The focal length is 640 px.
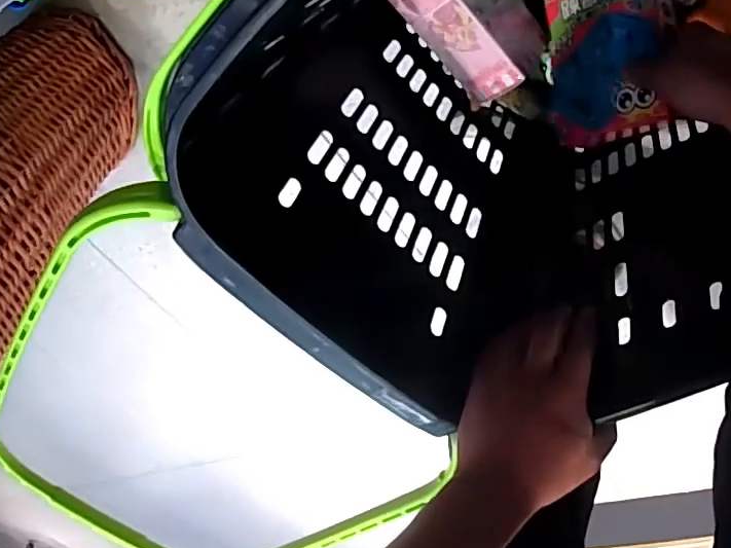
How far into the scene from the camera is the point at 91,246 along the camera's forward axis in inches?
45.28

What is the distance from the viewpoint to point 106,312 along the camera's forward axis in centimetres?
130.4

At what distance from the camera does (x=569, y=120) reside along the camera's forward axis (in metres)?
0.526

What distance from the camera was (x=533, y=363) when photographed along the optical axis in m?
0.412

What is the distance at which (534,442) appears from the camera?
0.374 meters

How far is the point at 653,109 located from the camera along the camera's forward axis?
17.51 inches

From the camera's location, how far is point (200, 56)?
0.316 metres

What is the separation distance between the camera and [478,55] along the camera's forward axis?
1.681ft
